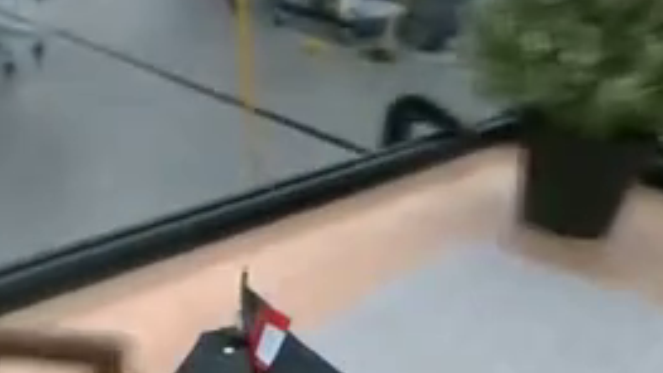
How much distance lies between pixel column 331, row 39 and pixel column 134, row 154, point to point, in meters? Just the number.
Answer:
1.99
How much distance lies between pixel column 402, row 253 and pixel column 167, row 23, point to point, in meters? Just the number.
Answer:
4.39
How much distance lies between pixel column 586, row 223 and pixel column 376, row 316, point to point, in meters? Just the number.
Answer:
0.20
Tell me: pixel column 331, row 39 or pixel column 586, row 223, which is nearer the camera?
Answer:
pixel column 586, row 223
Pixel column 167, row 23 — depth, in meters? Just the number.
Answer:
4.71
